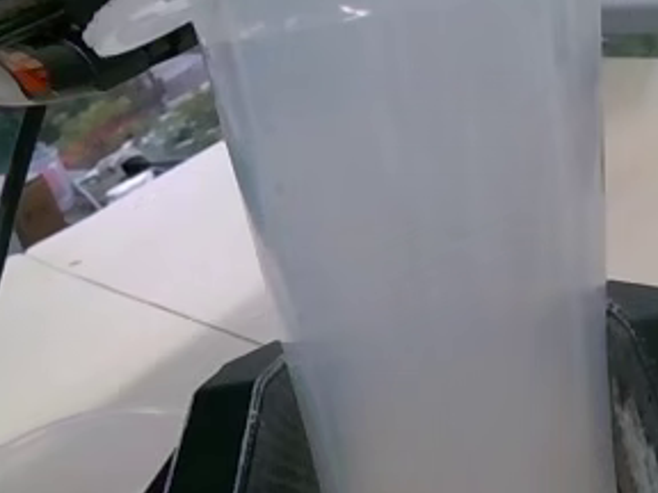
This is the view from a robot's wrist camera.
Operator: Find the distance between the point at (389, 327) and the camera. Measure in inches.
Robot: That's 3.2 in.
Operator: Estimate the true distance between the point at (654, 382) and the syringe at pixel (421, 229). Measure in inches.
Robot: approx 0.9 in
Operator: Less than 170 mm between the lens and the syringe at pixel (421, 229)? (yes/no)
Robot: yes
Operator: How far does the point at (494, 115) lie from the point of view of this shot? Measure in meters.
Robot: 0.077 m or so.
